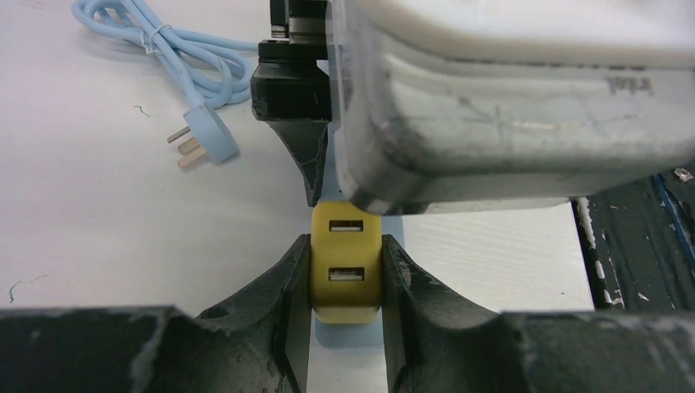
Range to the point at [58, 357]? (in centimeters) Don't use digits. three centimetres
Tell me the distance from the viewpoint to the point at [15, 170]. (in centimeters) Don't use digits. twenty-two centimetres
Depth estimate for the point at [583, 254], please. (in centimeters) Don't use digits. twenty-two centimetres
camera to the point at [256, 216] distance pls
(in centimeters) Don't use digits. twenty-one centimetres
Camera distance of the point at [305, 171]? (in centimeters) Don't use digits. sixteen centimetres
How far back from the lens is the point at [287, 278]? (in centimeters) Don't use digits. ten centimetres
